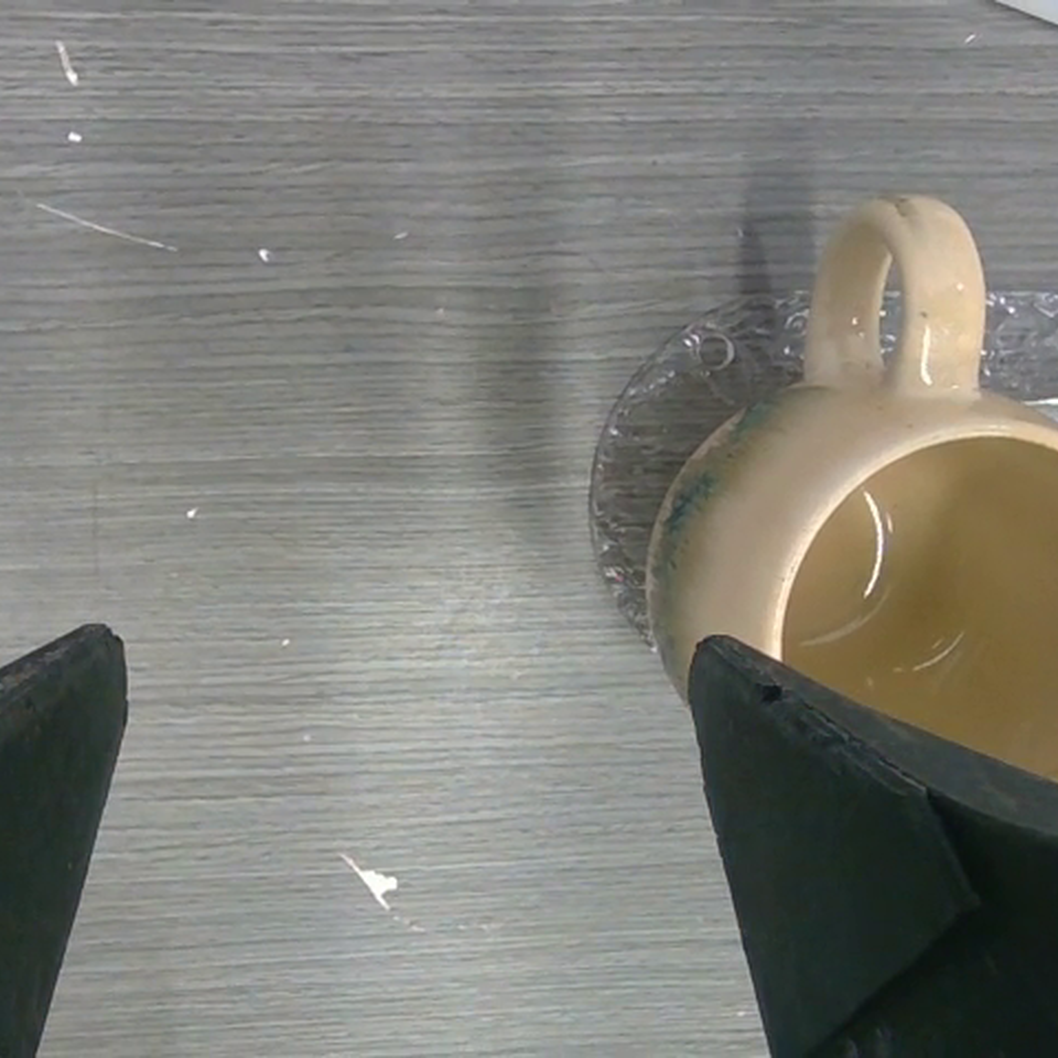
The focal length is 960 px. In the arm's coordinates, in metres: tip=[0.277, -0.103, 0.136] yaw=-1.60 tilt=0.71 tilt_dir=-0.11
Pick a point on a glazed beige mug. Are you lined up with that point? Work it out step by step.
Glazed beige mug: at (904, 538)
Spot straight below the gripper: (380, 527)
Offset right in the image ≈ 0.144 m
Offset up in the image ≈ -0.002 m
Image right, in the arm's axes = (cos(yaw), sin(yaw)) = (cos(-1.60), sin(-1.60)) = (-0.029, -1.000)
Image up, in the arm's axes = (-sin(yaw), cos(yaw)) = (1.000, -0.029)
Move = offset right × image right + offset up × image up = 0.144 × (-0.029, -1.000) + (-0.002) × (1.000, -0.029) = (-0.006, -0.144) m
Goal = tip + move = (0.277, -0.103) + (-0.006, -0.144) = (0.271, -0.247) m
Distance to move = √((-0.006)² + (-0.144)²) = 0.144 m
Lined up (within 0.02 m)? 0.144 ≥ 0.02, so no
